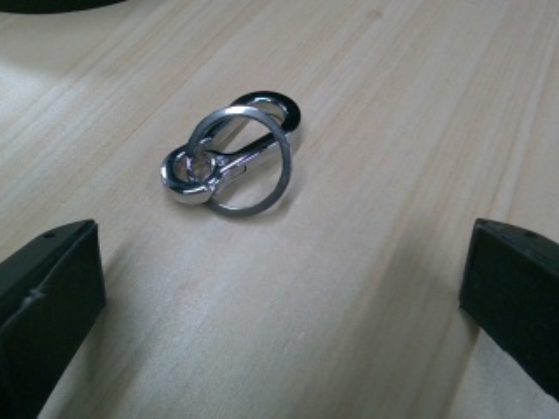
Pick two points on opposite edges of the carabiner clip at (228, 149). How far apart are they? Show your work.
Actual span ~ 2.9 cm
Edge pixels: (188, 141), (290, 162)
Apparent span = sqrt((290 - 188)**2 + (162 - 141)**2) = 104 px
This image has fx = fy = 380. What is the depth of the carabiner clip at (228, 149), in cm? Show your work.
Depth = focal length * actual span / apparent span = 380 * 2.9 / 104 = 10.6 cm
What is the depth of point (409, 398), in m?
0.087
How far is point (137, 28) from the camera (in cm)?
14.4
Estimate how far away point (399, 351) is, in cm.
9.2
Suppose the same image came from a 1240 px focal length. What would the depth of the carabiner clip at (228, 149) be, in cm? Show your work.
Depth = focal length * actual span / apparent span = 1240 * 2.9 / 104 = 34.6 cm
